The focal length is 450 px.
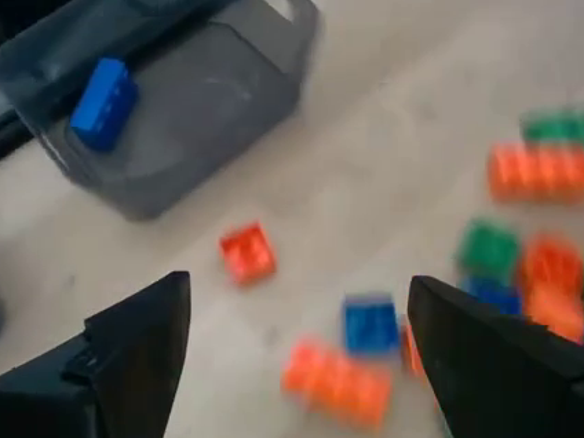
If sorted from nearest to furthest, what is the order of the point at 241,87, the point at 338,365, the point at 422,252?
the point at 338,365 < the point at 422,252 < the point at 241,87

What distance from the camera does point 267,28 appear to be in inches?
15.65

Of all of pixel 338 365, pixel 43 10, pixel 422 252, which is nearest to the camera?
pixel 338 365

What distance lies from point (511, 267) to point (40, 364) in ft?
1.007

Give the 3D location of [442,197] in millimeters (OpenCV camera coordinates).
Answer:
(112, -16, 341)

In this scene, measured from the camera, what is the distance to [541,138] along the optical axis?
1.154 ft

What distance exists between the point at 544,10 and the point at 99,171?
408 mm

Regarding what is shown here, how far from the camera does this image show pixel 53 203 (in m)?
0.333

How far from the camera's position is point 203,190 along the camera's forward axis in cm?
33.9

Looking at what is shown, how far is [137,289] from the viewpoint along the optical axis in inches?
12.24

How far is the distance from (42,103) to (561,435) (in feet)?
1.227

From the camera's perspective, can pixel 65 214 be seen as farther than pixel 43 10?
No

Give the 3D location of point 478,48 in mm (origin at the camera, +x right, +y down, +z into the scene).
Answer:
(158, -145, 393)

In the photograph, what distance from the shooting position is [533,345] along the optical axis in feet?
0.237

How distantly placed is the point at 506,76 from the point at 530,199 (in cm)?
11.2

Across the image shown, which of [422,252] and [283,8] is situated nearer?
[422,252]

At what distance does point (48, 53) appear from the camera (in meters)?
0.312

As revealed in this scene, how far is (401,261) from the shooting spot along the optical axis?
1.058 feet

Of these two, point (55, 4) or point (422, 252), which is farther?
point (55, 4)

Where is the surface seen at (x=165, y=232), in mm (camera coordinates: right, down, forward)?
(-94, 10, 327)

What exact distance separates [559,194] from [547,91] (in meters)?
0.098

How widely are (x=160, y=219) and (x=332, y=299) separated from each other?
14.0 cm

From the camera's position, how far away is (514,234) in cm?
33.0
